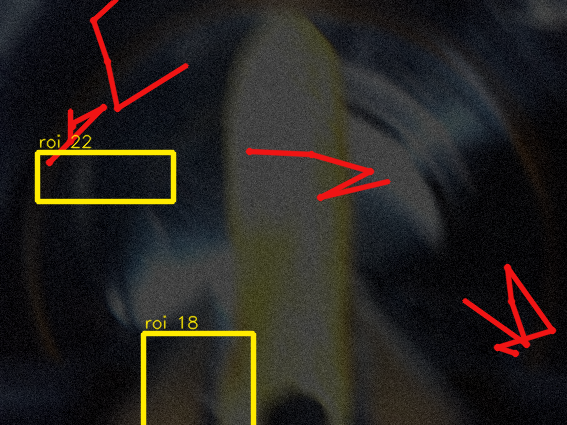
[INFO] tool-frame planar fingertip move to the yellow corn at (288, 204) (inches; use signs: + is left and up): (+0.0, +1.4)
